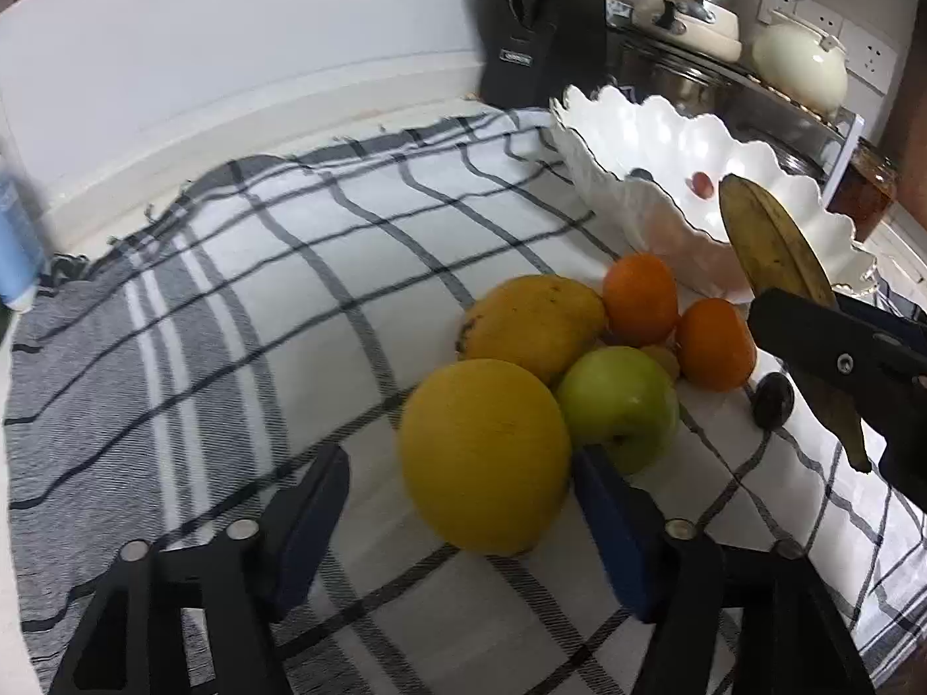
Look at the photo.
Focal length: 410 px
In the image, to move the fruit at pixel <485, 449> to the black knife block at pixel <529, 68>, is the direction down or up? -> Up
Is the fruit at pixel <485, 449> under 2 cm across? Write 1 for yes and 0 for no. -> 0
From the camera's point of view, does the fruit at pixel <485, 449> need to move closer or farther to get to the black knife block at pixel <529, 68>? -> Farther
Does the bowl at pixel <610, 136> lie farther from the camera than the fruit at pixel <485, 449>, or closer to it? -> Farther
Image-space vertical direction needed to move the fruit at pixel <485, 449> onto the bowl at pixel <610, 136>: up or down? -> Up
